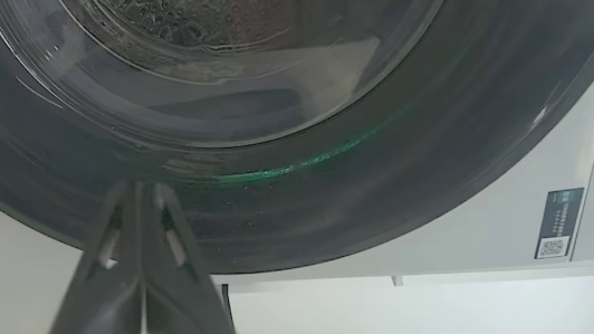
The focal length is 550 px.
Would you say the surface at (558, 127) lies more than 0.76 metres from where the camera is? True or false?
false

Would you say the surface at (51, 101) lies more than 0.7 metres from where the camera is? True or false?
false

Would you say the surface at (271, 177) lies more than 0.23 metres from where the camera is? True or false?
true

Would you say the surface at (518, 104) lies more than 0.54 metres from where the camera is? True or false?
false

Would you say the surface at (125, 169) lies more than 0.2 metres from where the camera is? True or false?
true

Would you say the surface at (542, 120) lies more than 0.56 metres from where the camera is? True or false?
false

